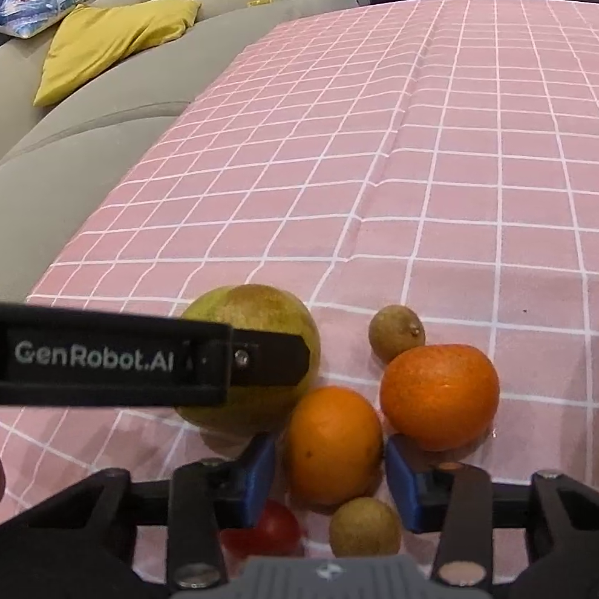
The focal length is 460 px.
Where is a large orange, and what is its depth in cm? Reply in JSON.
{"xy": [439, 392], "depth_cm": 15.1}
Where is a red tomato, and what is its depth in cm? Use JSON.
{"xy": [274, 536], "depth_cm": 15.2}
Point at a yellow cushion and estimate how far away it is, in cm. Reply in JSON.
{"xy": [93, 39], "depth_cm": 88.7}
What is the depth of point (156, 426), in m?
0.220
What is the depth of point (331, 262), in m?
0.259
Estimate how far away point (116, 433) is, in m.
0.224
